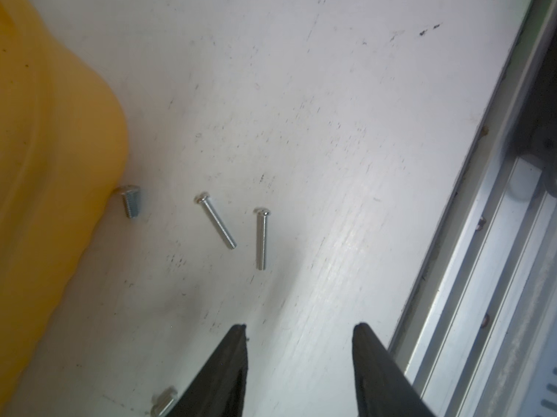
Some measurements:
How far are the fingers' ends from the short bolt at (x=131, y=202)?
~10.8 centimetres
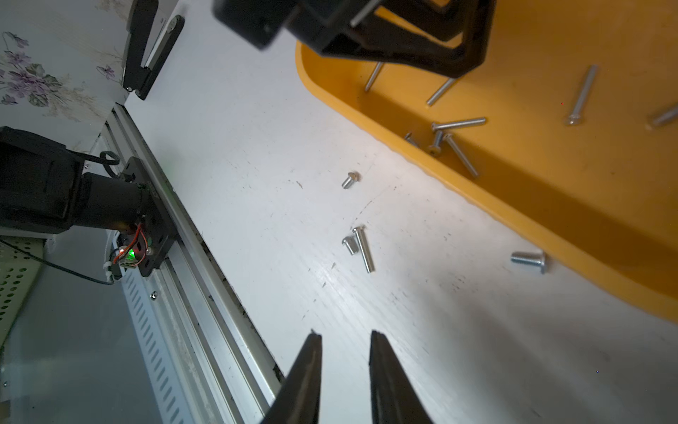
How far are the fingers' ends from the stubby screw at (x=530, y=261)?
~11.2 centimetres
